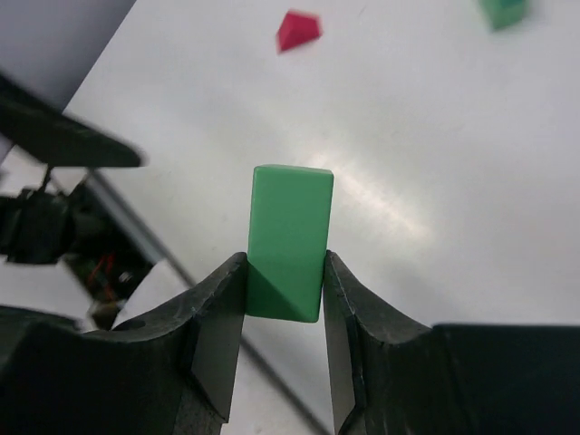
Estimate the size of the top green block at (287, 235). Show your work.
True size ≈ 5.9 cm
Edges: (279, 318), (294, 166)
Apparent size = √((294 − 279)² + (318 − 166)²) = 153 px
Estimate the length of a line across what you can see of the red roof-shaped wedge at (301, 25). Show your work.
True size ≈ 5.5 cm
Edges: (276, 35), (318, 19)
Apparent size = √((318 − 276)² + (35 − 19)²) = 45 px
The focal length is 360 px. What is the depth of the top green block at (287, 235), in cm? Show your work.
Depth = focal length × true size / apparent size = 360 × 5.9 / 153 = 13.9 cm
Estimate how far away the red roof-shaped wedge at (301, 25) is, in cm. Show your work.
Depth = focal length × true size / apparent size = 360 × 5.5 / 45 = 44.0 cm
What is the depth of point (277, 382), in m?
0.38
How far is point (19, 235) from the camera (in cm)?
37.3
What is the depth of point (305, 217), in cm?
13.5
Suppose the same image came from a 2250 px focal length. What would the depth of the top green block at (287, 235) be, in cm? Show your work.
Depth = focal length × true size / apparent size = 2250 × 5.9 / 153 = 86.8 cm
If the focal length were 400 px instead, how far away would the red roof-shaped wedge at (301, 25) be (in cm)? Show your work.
Depth = focal length × true size / apparent size = 400 × 5.5 / 45 = 48.9 cm
